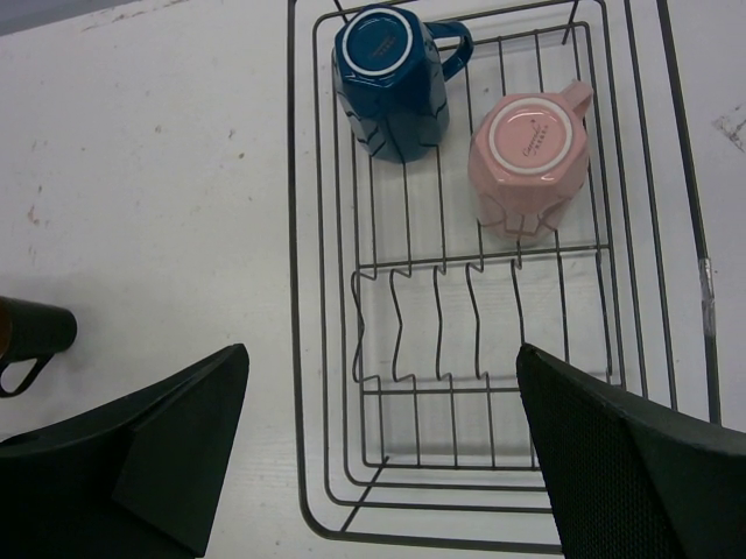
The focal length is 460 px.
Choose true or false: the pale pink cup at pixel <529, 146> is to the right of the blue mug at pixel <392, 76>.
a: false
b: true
b

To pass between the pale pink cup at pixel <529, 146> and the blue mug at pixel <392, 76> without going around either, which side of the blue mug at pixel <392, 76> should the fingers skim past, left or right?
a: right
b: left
a

